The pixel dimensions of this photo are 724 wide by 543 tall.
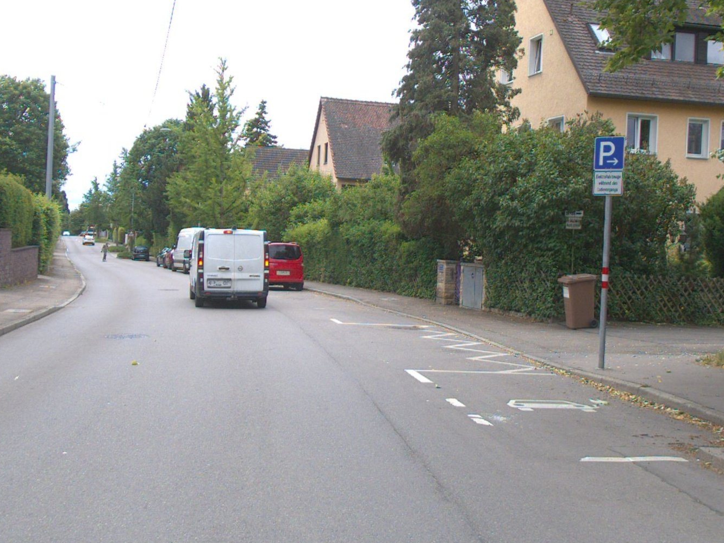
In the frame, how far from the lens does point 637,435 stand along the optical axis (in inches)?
311

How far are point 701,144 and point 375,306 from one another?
39.8 feet

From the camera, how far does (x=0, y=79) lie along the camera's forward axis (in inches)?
2222

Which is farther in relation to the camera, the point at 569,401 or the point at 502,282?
the point at 502,282

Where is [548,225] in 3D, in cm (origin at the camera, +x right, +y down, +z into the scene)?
(404, -94, 1925)

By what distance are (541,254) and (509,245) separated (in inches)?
44.9

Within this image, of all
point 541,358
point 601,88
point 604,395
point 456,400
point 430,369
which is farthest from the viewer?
point 601,88

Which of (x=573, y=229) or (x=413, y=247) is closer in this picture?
(x=573, y=229)

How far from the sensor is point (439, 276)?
84.5ft

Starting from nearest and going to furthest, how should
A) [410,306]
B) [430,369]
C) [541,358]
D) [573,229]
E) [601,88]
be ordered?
[430,369] < [541,358] < [573,229] < [410,306] < [601,88]

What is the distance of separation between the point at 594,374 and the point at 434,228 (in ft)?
46.2

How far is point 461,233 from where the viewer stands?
2533cm

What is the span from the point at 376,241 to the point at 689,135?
34.4 feet

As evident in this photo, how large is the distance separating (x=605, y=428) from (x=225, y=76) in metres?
65.0

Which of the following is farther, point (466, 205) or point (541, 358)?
point (466, 205)

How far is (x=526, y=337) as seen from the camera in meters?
16.4

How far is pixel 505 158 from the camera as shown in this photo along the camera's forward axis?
804 inches

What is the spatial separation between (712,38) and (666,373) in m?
4.40

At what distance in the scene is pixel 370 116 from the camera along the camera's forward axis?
2382 inches

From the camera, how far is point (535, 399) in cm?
973

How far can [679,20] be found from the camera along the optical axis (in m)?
12.0

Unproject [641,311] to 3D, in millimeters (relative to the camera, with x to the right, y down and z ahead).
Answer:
(6234, 843, 20013)

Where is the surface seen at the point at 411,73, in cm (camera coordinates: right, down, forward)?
(145, -560, 2596)
